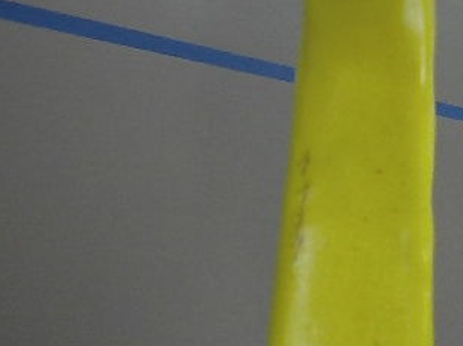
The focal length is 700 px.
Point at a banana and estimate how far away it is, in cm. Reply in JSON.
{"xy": [351, 339], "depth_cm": 13.0}
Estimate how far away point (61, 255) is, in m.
0.34
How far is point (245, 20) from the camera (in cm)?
41.7
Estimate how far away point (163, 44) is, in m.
0.39
